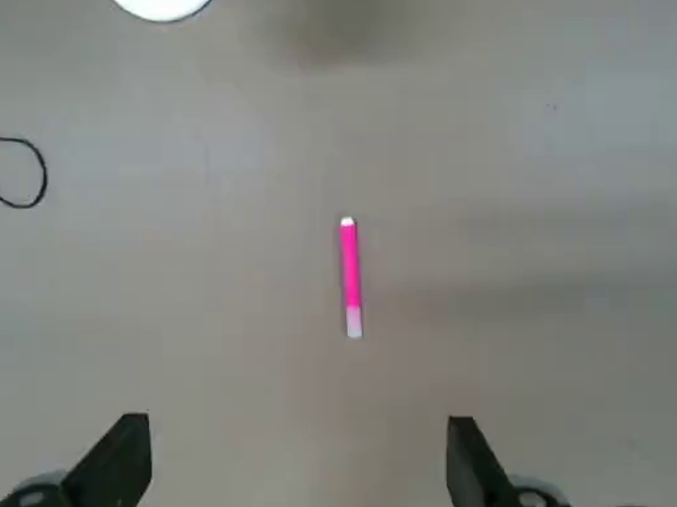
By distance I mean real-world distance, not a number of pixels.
The straight-line distance between point (x=475, y=361) and point (x=537, y=332) is 8 cm.
The distance from point (x=627, y=393) to point (x=578, y=226) is 21 cm.
The real-world distance between point (x=144, y=301) and point (x=299, y=298) is approximately 18 cm.
